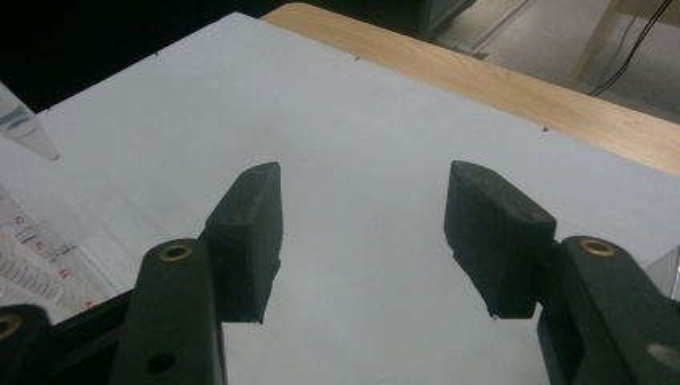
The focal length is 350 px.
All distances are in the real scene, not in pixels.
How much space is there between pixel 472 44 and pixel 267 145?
1699mm

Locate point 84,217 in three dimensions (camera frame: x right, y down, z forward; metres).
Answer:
(-0.192, 0.019, 0.260)

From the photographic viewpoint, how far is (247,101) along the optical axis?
13.36 inches

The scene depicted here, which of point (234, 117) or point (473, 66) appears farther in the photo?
point (473, 66)

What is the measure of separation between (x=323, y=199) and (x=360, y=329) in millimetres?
98

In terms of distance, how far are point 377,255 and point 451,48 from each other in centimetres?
167.8

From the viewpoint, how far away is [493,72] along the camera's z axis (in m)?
0.388

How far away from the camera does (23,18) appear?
20.13 inches

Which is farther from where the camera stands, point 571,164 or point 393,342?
point 571,164

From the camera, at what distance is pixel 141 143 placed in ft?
1.011

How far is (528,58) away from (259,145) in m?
1.704

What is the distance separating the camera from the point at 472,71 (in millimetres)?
391

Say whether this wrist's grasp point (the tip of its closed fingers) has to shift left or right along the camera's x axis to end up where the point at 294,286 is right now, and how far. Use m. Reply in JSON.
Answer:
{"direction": "left", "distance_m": 0.038}

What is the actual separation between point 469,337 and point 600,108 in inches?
11.39

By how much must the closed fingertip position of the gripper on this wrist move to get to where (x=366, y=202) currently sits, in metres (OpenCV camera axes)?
(0.011, 0.001, 0.146)

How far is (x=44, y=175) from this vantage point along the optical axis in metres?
0.287

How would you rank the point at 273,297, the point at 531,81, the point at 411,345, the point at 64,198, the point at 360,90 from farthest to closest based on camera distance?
the point at 531,81
the point at 360,90
the point at 64,198
the point at 273,297
the point at 411,345

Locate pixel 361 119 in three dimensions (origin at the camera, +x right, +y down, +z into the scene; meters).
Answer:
(0.020, -0.066, 0.316)

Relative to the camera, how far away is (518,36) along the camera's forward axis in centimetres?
172.8

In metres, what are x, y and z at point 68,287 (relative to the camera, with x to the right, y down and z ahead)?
(-0.121, 0.042, 0.154)

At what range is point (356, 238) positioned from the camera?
24.0 cm

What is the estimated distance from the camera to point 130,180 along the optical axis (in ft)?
0.921

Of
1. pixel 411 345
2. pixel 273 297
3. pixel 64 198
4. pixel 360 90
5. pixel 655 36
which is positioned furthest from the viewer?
pixel 655 36

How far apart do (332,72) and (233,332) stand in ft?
0.874

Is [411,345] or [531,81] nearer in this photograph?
[411,345]

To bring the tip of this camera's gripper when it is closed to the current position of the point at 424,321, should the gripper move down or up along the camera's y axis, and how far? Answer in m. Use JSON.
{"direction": "down", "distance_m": 0.069}

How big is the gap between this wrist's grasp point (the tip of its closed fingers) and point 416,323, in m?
0.120
